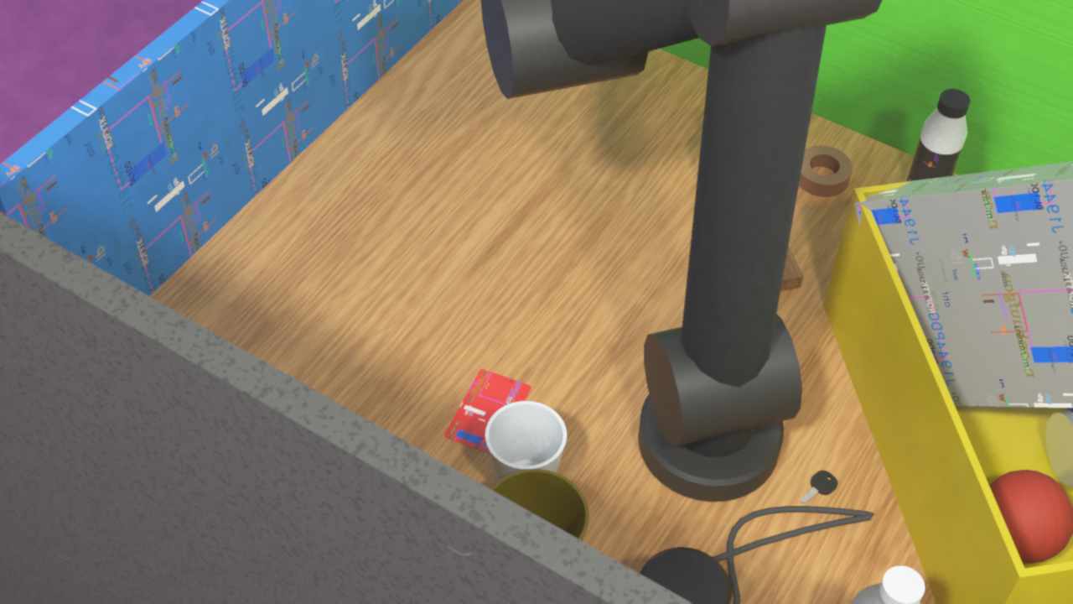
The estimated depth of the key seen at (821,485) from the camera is 1.30 m.
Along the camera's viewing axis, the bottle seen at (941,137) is 1.44 m out.
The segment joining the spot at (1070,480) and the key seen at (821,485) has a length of 0.22 m.
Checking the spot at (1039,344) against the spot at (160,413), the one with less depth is the spot at (160,413).
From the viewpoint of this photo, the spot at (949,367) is 1.29 m away.
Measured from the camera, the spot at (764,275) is 1.11 m away.
